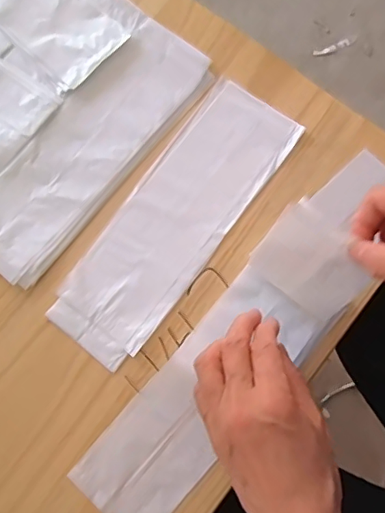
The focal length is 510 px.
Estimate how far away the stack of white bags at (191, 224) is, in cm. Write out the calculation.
Opposite edges: (266, 103), (79, 344)
Actual span ≈ 26.5 cm
Apparent span = sqrt((266 - 79)^2 + (344 - 103)^2) = 305 px
Depth = focal length * actual span / apparent span = 510 * 26.5 / 305 = 44.3 cm
